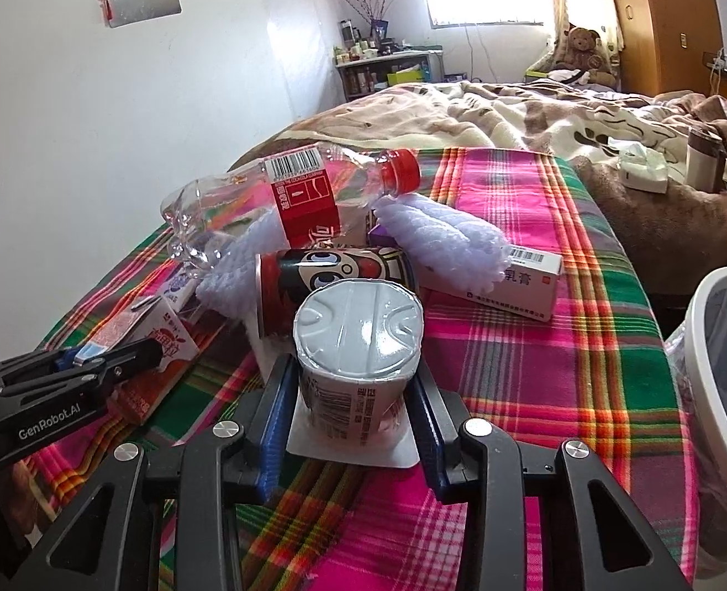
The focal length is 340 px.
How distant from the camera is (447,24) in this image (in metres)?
1.939

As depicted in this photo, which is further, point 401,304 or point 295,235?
point 295,235

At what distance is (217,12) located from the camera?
1.122 metres

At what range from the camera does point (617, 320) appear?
0.172 metres

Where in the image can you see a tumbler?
(702, 163)

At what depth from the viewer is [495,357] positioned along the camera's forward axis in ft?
0.585

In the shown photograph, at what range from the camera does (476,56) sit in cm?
202.4

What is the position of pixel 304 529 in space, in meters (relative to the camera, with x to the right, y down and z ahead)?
(-0.024, 0.102, 0.120)

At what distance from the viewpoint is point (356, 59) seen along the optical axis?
2.085 meters

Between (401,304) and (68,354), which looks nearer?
(401,304)

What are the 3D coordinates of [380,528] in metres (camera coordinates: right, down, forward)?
(0.008, 0.096, 0.117)

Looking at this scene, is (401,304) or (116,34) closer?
(401,304)

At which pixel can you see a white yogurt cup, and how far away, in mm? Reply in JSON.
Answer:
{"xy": [357, 351], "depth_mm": 106}

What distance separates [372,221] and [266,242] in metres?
0.066

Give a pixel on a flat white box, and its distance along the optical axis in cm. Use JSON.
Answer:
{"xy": [515, 281], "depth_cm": 18.6}

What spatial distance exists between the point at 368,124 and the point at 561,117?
0.499 m

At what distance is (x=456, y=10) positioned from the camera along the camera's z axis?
183.1 cm

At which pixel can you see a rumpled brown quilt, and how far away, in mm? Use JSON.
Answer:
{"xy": [548, 119], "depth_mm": 665}

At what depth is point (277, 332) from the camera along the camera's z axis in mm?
169

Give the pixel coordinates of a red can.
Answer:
(332,279)

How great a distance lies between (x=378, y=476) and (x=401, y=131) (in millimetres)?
793

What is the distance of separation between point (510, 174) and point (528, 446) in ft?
1.188

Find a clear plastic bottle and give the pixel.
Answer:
(294, 201)
